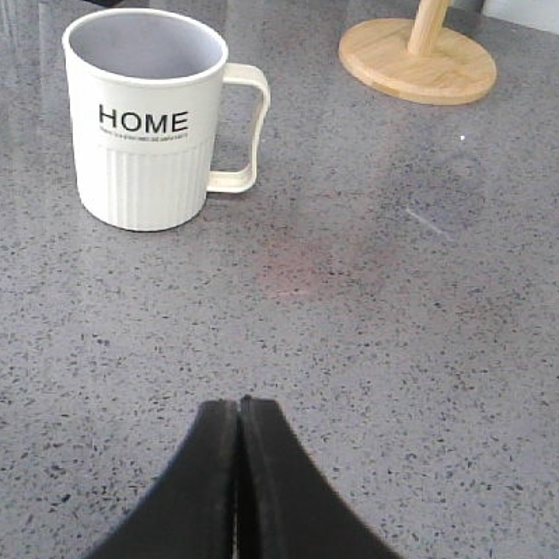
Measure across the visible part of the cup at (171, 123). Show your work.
Actual size ~ 12.0 cm
Opposite edges: (160, 10), (181, 223)
Size in the image = sqrt((181 - 160)**2 + (223 - 10)**2) = 214 px
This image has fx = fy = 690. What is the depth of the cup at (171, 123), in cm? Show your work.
Distance from the camera = focal length * actual size / size in the image = 690 * 12.0 / 214 = 38.7 cm
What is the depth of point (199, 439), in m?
0.097
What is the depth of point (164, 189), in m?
0.375
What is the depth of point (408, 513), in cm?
28.2
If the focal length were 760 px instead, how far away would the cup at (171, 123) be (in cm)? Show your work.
Distance from the camera = focal length * actual size / size in the image = 760 * 12.0 / 214 = 42.6 cm
